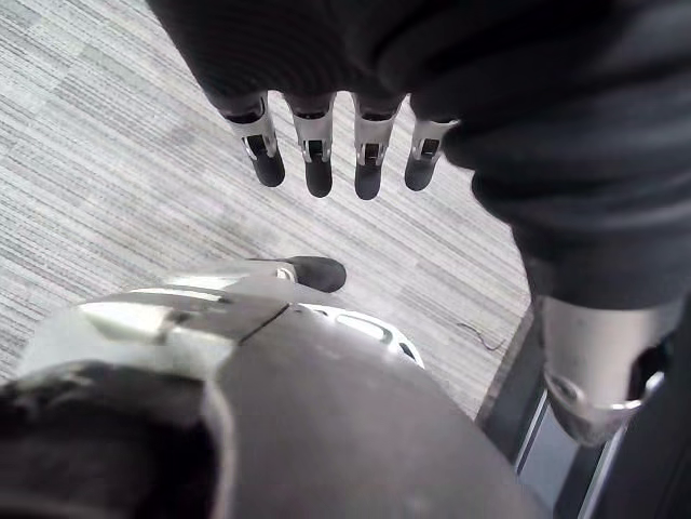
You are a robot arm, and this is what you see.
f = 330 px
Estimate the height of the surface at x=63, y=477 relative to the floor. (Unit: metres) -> 0.500
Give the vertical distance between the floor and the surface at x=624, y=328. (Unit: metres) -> 0.517
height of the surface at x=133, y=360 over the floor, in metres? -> 0.466
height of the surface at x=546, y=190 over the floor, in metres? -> 0.522
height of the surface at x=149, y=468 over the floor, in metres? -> 0.497
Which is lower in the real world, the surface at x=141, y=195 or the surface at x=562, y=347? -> surface at x=141, y=195
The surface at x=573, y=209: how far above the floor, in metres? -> 0.525
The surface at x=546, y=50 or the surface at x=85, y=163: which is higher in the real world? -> surface at x=546, y=50
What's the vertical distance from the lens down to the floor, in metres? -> 0.573
